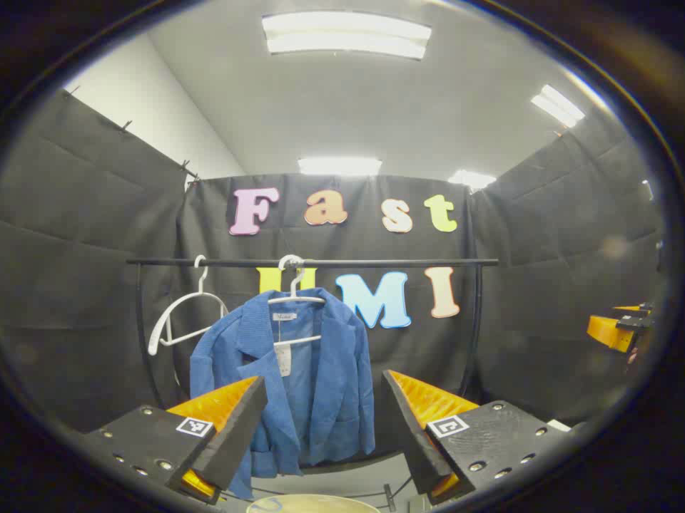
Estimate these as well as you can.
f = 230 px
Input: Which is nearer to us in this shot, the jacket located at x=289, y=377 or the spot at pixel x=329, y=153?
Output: the jacket located at x=289, y=377
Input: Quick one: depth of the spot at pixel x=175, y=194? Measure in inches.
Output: 43.5 inches
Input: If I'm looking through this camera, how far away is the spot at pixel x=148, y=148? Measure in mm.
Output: 825 millimetres
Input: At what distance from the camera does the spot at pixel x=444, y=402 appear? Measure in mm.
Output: 88 millimetres
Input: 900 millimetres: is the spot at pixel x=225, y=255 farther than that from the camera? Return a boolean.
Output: true
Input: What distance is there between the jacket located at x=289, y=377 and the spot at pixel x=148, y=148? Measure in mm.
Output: 1521 millimetres
